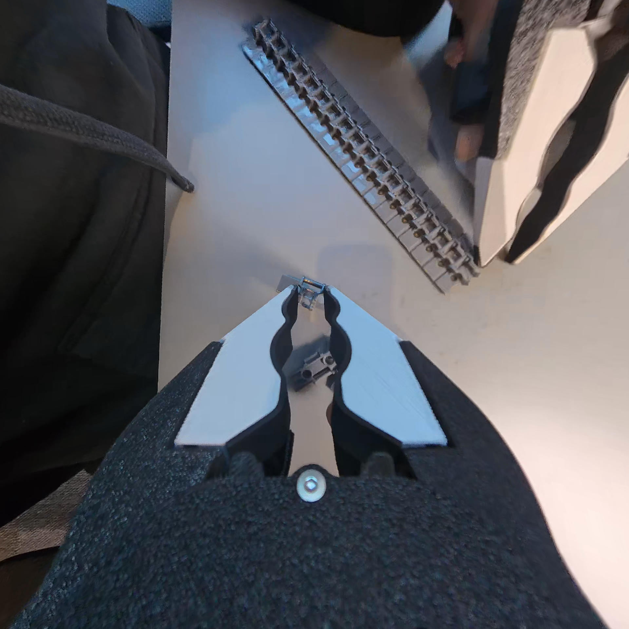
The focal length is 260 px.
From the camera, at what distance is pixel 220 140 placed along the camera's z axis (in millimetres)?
178

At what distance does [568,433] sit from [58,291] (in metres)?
0.299

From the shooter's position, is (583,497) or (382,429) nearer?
(382,429)

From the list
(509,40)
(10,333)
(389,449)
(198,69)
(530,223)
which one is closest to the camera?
(389,449)

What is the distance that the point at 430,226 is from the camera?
17.2 cm

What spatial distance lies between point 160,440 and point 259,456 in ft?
0.082

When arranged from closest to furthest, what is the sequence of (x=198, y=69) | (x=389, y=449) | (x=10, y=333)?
(x=389, y=449)
(x=10, y=333)
(x=198, y=69)

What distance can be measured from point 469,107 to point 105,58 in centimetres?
18.5

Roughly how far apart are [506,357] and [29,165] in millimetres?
265

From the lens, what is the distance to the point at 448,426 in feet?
0.219

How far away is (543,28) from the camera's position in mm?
93

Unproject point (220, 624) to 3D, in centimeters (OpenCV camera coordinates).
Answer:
(-1.3, 4.3, 3.7)

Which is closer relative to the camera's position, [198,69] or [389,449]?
[389,449]

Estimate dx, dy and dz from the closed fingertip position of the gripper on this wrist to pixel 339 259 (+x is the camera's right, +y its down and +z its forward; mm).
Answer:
(16, -21, 19)

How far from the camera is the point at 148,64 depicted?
0.562 ft

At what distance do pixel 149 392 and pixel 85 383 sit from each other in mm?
34

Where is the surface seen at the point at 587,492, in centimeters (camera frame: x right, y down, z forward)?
(16.6, 10.8, 16.0)

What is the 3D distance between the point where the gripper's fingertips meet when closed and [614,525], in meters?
0.229

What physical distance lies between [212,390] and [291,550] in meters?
0.044

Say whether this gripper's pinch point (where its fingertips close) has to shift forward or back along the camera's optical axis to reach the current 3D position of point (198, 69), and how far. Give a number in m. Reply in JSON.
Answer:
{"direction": "forward", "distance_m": 0.029}

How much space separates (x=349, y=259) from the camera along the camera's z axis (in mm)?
172

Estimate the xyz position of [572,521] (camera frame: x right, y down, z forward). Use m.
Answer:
(0.155, 0.124, 0.159)

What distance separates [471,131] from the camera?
14.1 centimetres

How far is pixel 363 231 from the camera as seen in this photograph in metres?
0.174

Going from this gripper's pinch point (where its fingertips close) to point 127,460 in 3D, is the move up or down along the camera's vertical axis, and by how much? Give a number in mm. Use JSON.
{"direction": "down", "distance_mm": 47}

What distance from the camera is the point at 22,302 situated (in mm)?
122

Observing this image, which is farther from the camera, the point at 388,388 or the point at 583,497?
the point at 583,497
